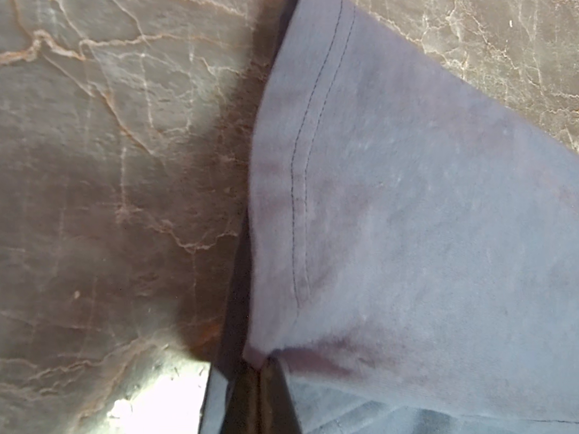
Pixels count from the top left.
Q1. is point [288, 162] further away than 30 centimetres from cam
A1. No

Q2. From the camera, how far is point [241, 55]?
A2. It's roughly 13.0 centimetres from the lens.

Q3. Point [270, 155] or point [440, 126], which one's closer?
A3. It's point [270, 155].

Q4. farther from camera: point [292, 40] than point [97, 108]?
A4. Yes

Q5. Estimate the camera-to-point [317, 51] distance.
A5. I'd say 13.9 centimetres.

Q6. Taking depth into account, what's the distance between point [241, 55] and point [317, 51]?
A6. That's roughly 3.1 centimetres.

